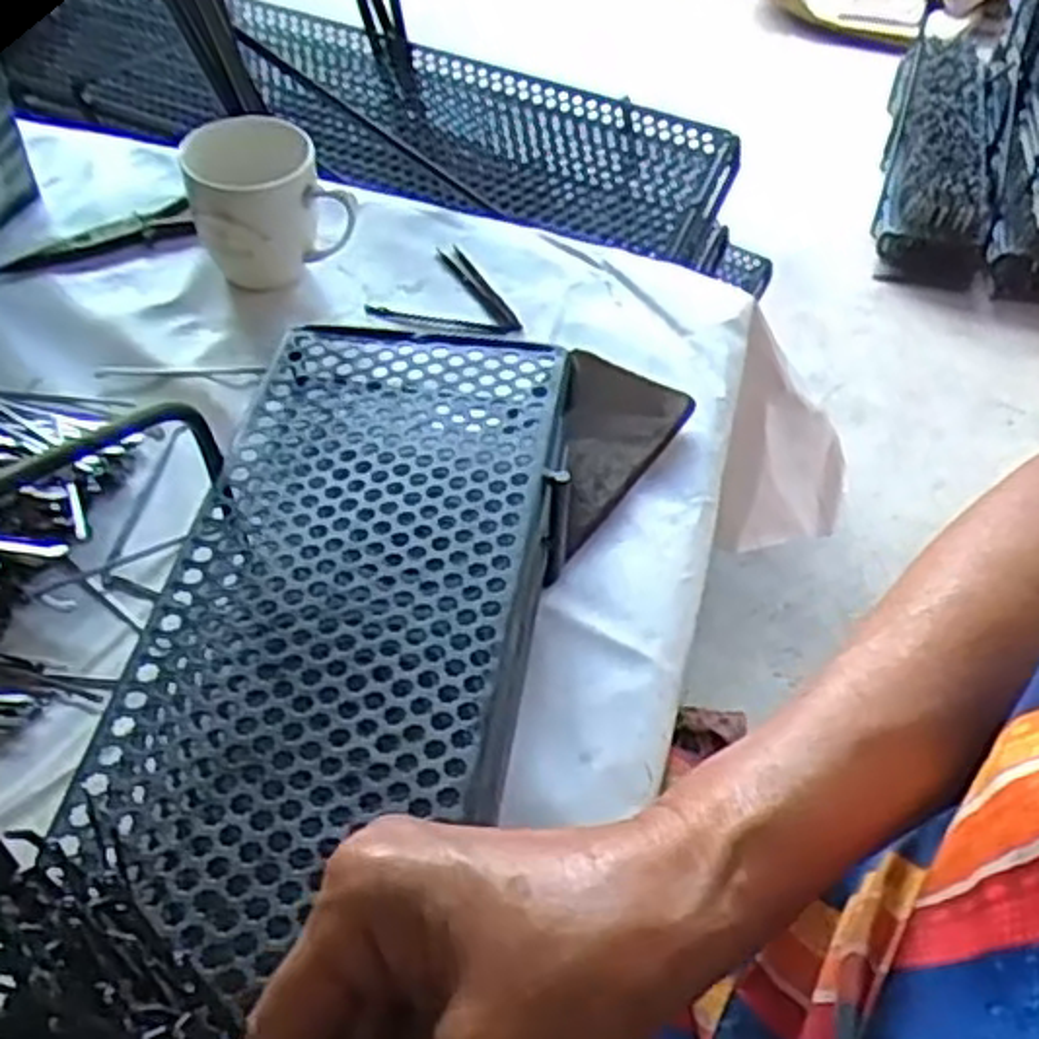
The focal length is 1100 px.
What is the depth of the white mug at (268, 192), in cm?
72.4
